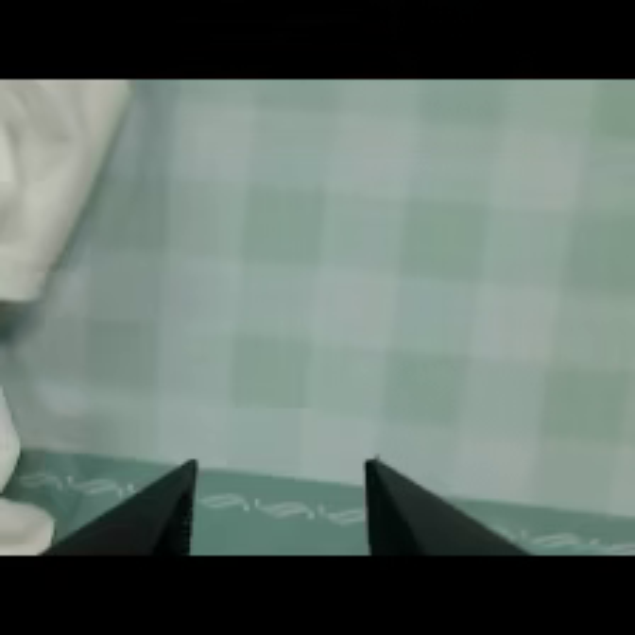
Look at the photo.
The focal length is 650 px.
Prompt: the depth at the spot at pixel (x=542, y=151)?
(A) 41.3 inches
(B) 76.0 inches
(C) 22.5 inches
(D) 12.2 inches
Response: (D) 12.2 inches

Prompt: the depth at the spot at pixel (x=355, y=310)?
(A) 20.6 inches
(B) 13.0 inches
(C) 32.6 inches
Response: (B) 13.0 inches

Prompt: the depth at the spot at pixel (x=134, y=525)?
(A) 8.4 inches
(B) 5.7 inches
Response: (B) 5.7 inches

